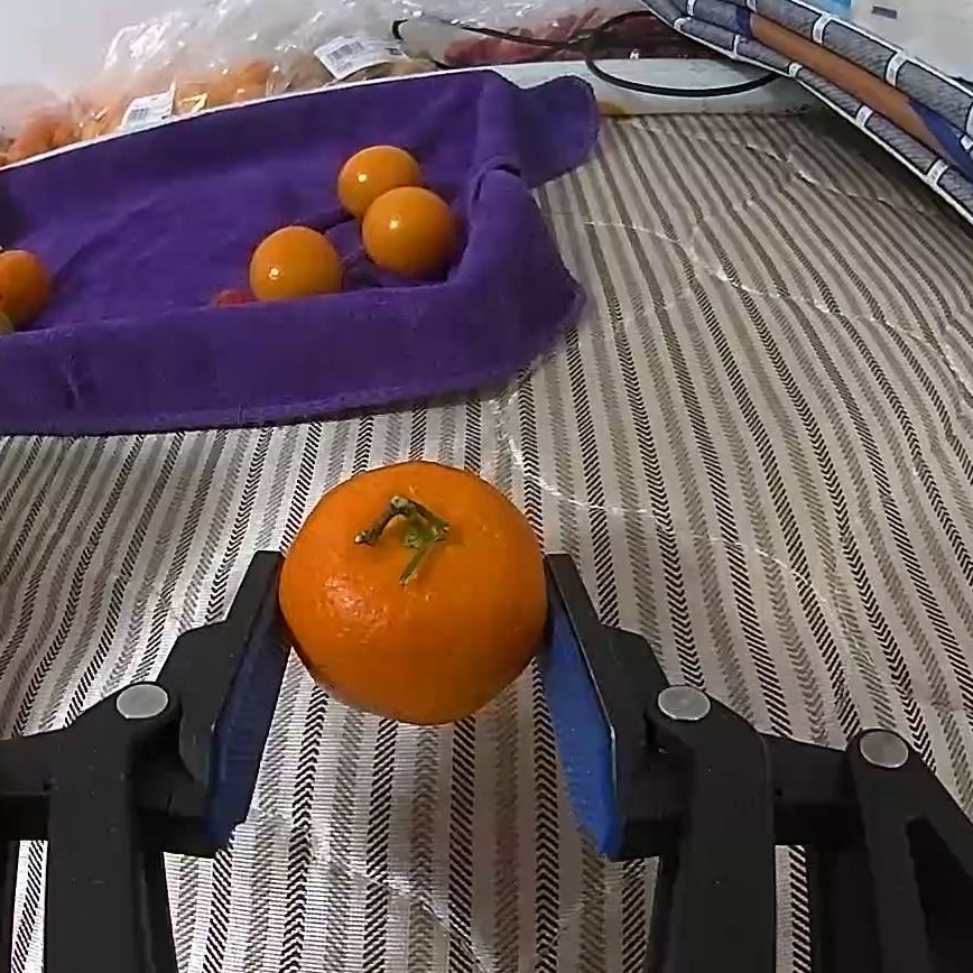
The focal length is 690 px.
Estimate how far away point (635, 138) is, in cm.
32.4
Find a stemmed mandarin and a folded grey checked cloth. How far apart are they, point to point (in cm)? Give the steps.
Stemmed mandarin: at (414, 620), depth ≈ 9.4 cm
Folded grey checked cloth: at (960, 126), depth ≈ 19.1 cm
Difference across the image ≈ 25.3 cm
Depth difference = 19.1 - 9.4 = 9.7 cm
Total distance = √(difference across the image² + depth difference²) = √(25.3² + 9.7²) = 27.1 cm
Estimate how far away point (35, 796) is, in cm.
6.2
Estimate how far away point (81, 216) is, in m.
0.371
